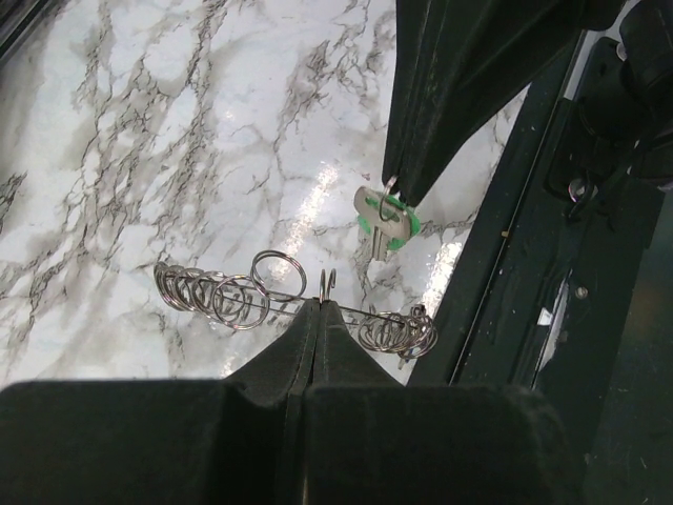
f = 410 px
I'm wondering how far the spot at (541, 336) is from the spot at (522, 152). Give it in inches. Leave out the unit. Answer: 7.1
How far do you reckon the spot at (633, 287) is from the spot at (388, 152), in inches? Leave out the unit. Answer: 14.3
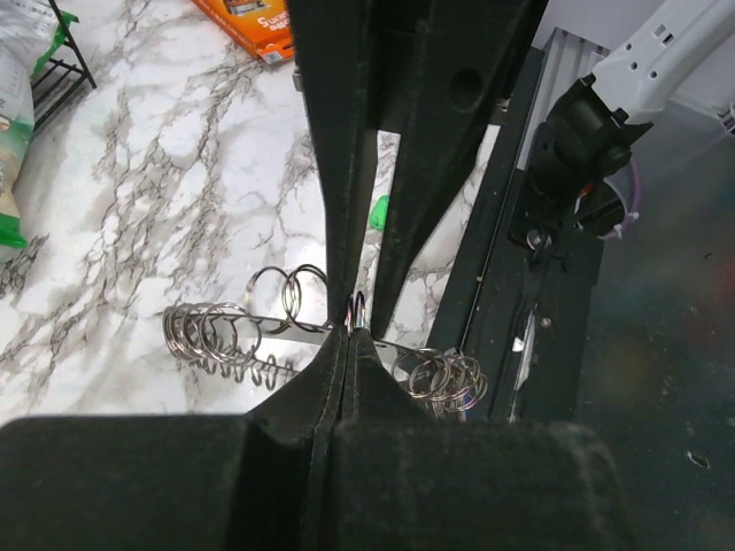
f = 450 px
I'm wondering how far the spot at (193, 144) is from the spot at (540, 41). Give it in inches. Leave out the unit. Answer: 21.6
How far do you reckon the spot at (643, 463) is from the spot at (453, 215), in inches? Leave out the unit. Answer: 12.5
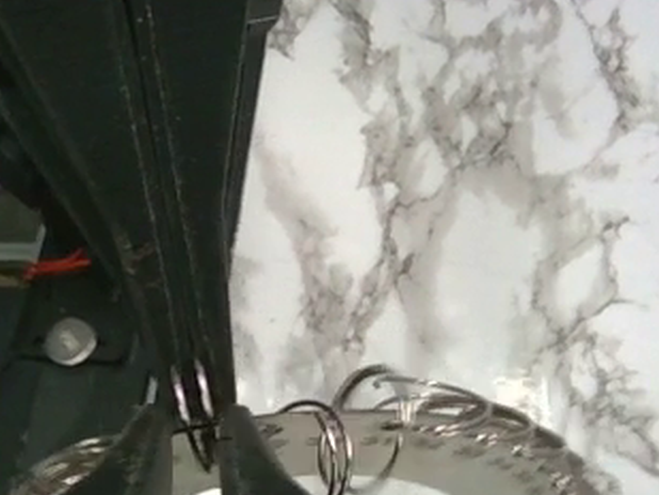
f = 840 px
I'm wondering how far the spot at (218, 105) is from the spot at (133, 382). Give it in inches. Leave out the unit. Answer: 13.9
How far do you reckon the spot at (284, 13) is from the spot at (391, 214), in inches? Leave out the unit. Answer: 7.4
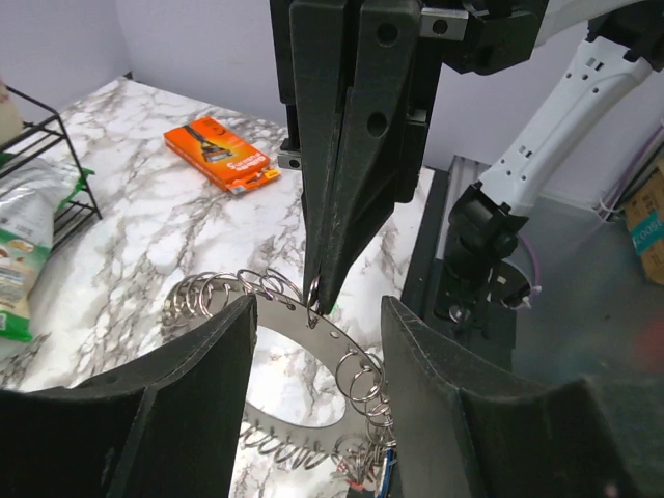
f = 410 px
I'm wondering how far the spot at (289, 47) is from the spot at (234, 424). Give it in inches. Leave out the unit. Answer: 5.8
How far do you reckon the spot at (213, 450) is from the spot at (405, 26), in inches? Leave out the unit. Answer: 5.8
